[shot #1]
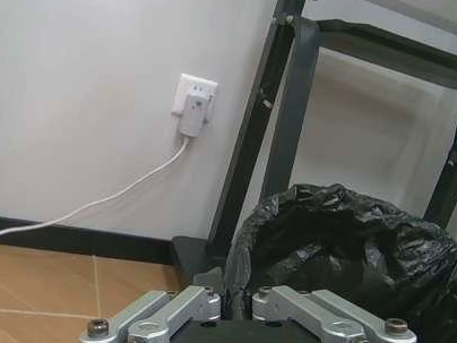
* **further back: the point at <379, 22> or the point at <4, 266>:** The point at <379, 22>.
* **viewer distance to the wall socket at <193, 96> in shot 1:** 36.4 inches.
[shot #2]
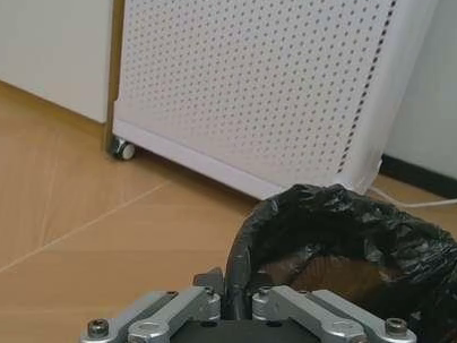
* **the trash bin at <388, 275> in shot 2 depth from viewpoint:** 10.5 inches.
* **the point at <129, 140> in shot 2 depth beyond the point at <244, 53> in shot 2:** 8.2 inches.
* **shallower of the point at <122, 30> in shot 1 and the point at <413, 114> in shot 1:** The point at <122, 30> in shot 1.
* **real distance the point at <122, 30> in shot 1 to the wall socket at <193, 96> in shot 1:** 7.5 inches.
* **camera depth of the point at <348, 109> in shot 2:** 29.2 inches.
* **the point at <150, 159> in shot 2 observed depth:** 42.2 inches.
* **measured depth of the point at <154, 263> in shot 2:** 29.1 inches.
